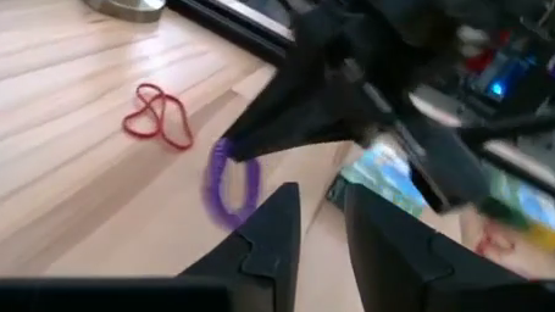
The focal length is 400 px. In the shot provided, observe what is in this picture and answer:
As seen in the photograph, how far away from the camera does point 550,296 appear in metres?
0.035

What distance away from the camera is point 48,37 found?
14.75 inches

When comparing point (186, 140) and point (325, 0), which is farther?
point (186, 140)

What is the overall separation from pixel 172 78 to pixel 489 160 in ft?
1.387

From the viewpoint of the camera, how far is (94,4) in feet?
1.484

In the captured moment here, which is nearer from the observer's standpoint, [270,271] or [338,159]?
[270,271]

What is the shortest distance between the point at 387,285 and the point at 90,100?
31.1 cm

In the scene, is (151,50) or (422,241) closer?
(422,241)

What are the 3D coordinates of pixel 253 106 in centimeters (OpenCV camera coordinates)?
(-1.3, -2.6, 20.9)

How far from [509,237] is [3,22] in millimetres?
543

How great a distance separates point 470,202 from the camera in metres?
0.165

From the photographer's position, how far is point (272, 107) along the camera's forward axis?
204 mm

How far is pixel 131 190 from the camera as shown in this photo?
0.881 feet

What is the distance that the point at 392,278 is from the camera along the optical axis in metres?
0.072

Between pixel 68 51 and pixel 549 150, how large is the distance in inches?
159.23

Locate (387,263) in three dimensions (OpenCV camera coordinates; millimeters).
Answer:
(20, 20, 74)

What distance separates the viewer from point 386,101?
186 mm
